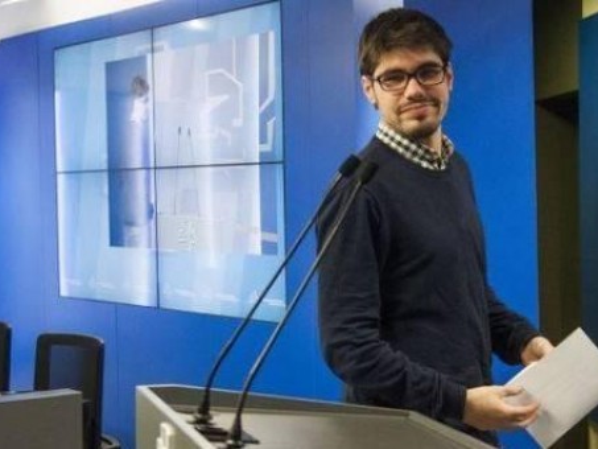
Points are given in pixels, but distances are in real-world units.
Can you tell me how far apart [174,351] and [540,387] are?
3.64 meters

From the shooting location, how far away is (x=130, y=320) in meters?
5.22

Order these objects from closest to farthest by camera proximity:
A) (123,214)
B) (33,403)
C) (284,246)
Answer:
(33,403)
(284,246)
(123,214)

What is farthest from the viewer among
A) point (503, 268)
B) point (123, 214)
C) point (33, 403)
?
point (123, 214)

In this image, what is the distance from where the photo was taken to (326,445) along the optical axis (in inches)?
49.0

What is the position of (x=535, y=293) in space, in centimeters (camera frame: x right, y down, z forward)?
(89, 26, 358)

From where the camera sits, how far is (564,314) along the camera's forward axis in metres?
4.38

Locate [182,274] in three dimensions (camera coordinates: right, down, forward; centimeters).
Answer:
(-60, 25, 491)

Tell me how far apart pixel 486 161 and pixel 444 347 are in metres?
2.09

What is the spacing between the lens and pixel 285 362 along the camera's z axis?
4.26 meters

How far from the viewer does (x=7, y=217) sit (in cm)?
626

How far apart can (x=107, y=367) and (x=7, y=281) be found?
1.28m

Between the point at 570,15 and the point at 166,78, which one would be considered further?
the point at 166,78

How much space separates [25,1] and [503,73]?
140 inches

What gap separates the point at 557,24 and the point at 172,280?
2.29 m

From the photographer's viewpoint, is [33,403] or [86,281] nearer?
[33,403]

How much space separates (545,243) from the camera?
435 centimetres

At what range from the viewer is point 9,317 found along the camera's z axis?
20.4 feet

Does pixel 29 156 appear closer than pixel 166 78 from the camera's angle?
No

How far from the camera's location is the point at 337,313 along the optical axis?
164 centimetres

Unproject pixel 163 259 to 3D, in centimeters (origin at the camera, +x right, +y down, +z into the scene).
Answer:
(-71, 18, 503)

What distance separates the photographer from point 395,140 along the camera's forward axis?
5.78 ft

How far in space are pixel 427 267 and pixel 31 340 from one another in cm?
475
